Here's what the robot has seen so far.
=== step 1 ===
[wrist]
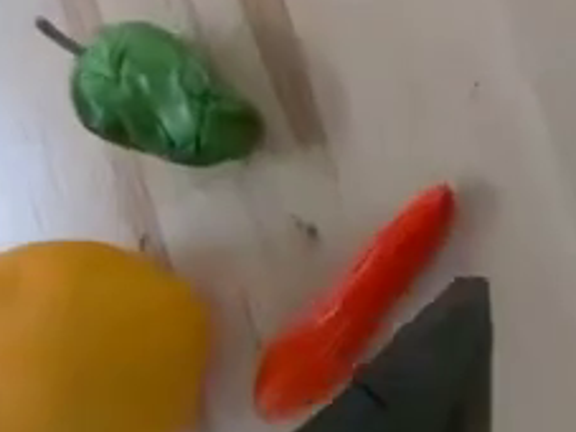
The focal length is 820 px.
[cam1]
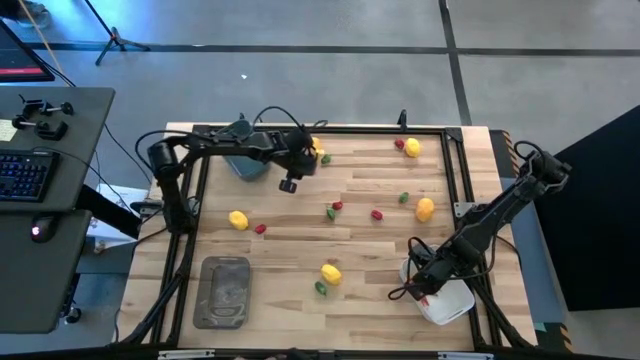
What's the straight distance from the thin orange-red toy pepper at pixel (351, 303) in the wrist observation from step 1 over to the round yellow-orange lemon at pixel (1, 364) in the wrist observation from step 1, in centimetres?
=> 5.8
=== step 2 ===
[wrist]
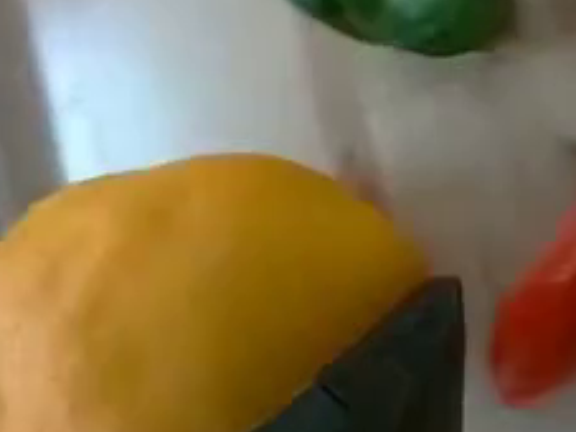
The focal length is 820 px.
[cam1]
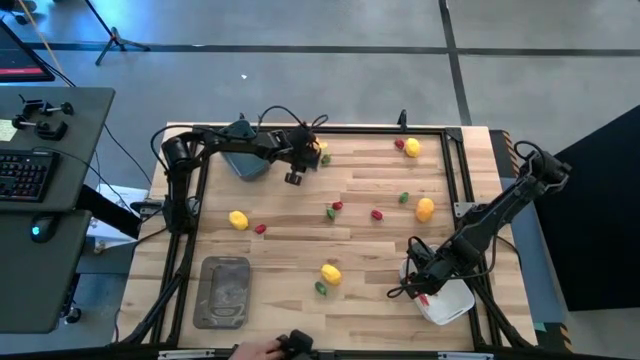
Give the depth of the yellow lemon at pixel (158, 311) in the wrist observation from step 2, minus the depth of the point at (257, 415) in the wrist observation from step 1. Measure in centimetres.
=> -7.6
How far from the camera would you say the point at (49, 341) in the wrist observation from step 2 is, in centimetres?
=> 10.4
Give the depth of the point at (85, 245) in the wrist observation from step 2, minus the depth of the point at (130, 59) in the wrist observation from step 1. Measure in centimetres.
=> -6.1
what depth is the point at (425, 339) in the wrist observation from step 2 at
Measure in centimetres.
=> 8.3
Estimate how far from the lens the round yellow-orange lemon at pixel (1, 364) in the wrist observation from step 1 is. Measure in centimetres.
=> 14.5
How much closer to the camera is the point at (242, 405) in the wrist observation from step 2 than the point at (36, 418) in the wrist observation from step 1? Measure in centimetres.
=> 4.4
